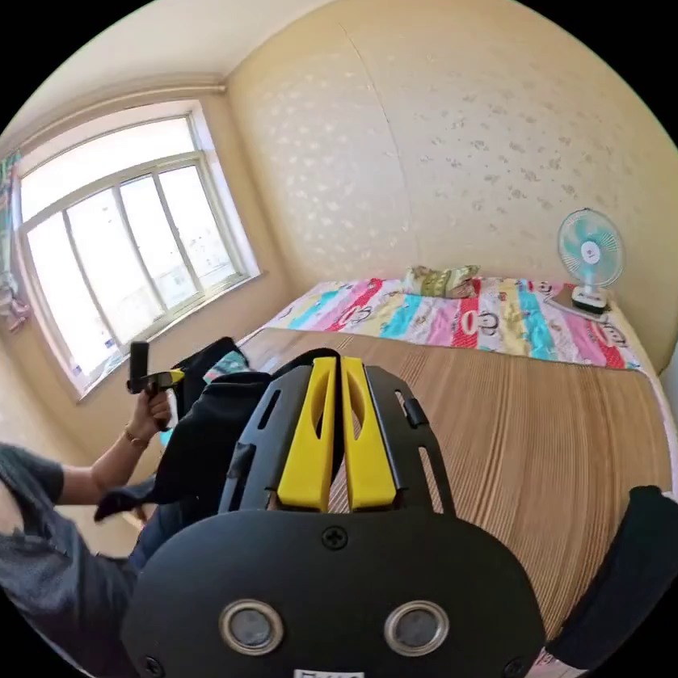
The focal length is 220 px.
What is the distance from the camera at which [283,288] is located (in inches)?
90.07

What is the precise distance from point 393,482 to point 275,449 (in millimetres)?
39

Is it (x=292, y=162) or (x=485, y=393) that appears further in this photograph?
(x=292, y=162)

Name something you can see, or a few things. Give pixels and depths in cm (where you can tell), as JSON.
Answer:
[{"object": "dark folded garment", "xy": [633, 566]}, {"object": "striped brown mat", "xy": [528, 421], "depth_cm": 48.4}, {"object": "pillow", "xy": [440, 278], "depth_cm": 128.6}, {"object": "fan", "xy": [589, 254]}, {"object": "black pants", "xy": [210, 428]}]

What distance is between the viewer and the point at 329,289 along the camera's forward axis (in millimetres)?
1846

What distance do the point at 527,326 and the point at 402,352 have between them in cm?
60.8

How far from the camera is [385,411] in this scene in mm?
82

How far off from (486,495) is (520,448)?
0.169 m

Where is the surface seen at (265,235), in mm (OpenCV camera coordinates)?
(-717, -1037, 2067)

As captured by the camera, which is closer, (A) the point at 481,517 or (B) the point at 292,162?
(A) the point at 481,517

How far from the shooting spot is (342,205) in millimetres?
1603

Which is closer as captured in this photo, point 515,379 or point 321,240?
point 515,379

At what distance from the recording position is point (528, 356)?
68.2 centimetres

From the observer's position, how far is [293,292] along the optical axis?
7.800 ft

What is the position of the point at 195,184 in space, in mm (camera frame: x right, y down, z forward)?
(-1334, -1516, 1634)

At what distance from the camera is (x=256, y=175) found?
1807 mm

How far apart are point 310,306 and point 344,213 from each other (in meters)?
0.782

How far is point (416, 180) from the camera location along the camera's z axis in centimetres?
123.0
